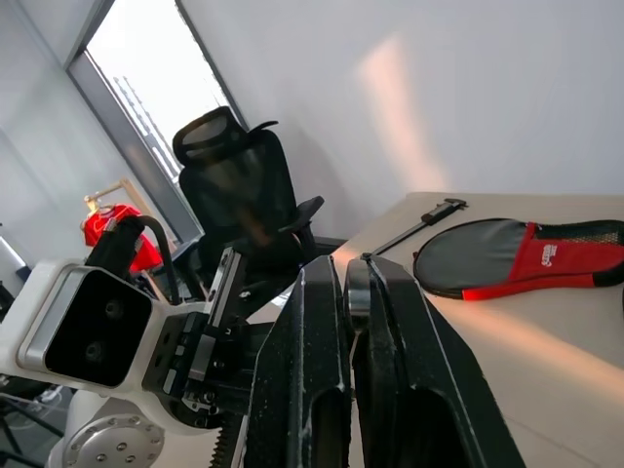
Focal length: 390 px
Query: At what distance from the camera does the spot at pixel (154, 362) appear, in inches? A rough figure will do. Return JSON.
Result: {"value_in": 7}
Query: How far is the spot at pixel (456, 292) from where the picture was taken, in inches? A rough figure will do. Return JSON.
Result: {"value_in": 20}
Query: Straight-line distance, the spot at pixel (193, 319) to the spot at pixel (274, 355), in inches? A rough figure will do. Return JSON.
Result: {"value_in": 5}
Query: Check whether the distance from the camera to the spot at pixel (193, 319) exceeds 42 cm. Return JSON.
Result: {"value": false}
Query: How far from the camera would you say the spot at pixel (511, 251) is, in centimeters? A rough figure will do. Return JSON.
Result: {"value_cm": 52}
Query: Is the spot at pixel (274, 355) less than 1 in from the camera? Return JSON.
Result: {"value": false}
